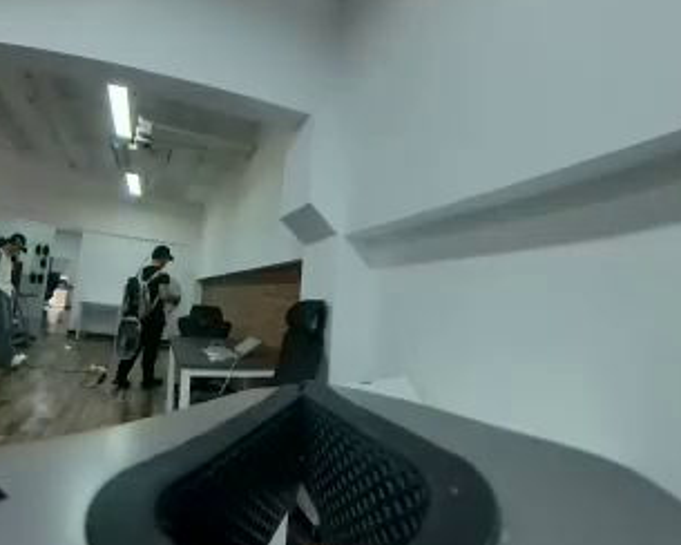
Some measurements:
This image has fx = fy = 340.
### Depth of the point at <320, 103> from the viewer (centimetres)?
162 cm from the camera.

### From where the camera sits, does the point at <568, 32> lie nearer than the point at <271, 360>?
Yes

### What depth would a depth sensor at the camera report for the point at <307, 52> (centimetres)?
It's about 163 cm away.

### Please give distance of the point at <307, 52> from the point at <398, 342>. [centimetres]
The distance is about 158 cm.

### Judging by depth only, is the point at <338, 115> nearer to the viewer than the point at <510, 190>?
No

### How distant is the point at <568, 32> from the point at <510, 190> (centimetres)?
It's about 45 cm.

